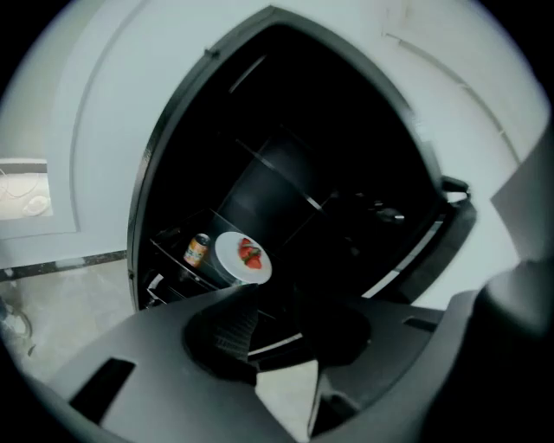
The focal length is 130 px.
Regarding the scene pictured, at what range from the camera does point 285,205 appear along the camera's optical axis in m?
0.415

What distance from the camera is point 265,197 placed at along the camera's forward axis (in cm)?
40.8

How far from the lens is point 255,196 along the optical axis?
0.409 meters

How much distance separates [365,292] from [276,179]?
35.6cm

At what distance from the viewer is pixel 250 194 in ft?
1.334

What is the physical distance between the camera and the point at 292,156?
360 millimetres

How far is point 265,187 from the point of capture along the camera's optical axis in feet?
1.307

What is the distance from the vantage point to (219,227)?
397 mm

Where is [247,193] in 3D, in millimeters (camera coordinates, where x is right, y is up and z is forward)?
(-96, 90, 405)

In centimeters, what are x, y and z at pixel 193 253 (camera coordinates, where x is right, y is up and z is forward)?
(-25.5, -9.6, 35.3)

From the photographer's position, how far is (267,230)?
44.3cm

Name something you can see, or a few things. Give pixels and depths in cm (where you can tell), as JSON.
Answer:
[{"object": "can", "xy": [198, 250], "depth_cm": 35.3}, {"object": "plate", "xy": [242, 257]}]
